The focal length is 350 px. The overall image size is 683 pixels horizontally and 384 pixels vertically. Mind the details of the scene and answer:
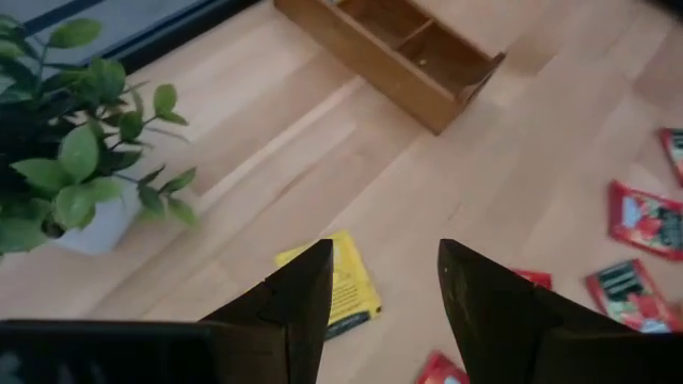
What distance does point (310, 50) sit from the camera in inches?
14.53

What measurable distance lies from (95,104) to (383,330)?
0.251 m

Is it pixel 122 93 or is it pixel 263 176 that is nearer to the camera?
pixel 122 93

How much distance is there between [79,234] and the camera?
21.4 cm

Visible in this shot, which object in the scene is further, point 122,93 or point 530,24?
point 530,24

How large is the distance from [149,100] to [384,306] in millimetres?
279

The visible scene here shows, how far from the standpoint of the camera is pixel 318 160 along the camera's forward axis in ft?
1.045

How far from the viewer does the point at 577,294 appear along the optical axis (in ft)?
0.993

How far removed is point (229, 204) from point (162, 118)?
92 millimetres

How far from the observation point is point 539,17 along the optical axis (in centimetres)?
44.7

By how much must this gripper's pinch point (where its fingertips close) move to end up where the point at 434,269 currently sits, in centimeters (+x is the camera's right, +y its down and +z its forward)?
(6.6, 4.3, 18.4)

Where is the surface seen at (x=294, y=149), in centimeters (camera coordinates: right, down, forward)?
(-4.7, -4.2, 31.9)

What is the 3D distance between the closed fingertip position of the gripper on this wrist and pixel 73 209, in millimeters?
146

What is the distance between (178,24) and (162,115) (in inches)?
6.86

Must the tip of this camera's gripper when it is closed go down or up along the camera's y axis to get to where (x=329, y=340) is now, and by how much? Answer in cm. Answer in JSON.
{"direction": "down", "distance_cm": 9.0}

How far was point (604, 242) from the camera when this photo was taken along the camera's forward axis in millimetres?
327

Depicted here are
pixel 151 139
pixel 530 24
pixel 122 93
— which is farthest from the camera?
pixel 530 24

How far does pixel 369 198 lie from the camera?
0.311 metres

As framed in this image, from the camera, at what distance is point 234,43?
35.7cm

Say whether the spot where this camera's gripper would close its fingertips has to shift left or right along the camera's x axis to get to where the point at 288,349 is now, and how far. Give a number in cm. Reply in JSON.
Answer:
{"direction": "left", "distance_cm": 2.1}

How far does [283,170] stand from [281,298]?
0.249 metres

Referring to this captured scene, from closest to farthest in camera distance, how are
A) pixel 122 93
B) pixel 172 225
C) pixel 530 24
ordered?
pixel 122 93, pixel 172 225, pixel 530 24

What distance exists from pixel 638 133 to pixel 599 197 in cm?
11.4

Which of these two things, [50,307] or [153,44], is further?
[153,44]

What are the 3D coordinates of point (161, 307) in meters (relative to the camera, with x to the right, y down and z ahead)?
(-0.134, 0.082, 0.251)

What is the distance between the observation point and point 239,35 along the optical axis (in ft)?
1.188

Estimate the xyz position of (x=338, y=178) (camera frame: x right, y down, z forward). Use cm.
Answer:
(-0.5, -1.5, 31.4)
